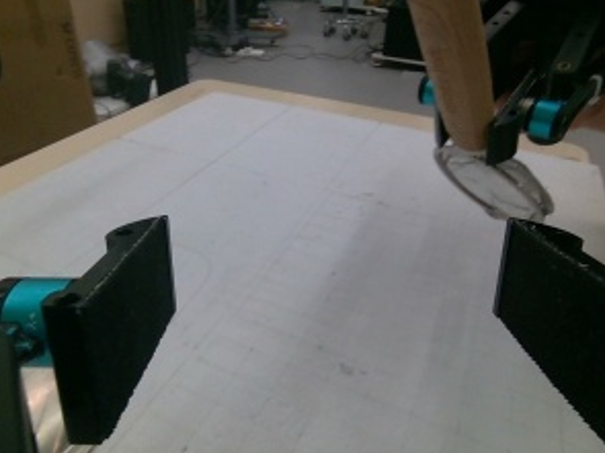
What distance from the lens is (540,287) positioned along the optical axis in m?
0.088

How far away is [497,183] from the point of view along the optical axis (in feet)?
0.727

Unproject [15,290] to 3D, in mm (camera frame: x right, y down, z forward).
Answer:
(-52, 11, 78)

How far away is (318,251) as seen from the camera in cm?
34.7

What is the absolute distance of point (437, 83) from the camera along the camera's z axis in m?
0.168

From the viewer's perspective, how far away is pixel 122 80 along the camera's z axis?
7.356 ft

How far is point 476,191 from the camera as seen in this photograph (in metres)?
0.236

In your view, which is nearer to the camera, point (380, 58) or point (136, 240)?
point (136, 240)

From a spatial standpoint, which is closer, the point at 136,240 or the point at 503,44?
the point at 136,240

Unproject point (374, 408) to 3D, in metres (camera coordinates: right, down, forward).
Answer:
(0.038, 0.096, 0.237)

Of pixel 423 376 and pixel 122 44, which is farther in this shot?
pixel 122 44

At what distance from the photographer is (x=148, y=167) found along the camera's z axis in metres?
0.446

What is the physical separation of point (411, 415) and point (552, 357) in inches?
6.58

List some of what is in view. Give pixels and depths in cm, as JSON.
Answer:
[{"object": "strainer", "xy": [491, 181], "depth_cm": 22.3}]

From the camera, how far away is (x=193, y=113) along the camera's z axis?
0.574 m

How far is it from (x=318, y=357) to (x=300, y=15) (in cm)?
495.2

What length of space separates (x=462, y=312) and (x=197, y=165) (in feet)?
0.957

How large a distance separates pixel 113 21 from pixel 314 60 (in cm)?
140.5
